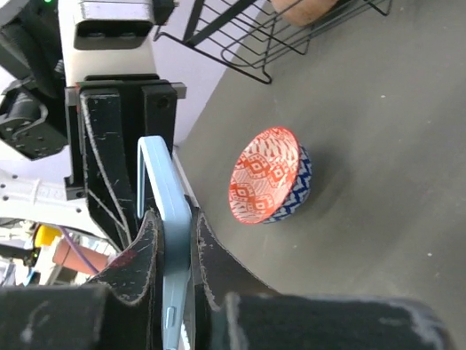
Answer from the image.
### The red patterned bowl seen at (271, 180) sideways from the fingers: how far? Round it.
11 cm to the right

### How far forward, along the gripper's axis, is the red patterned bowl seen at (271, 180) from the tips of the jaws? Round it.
20 cm

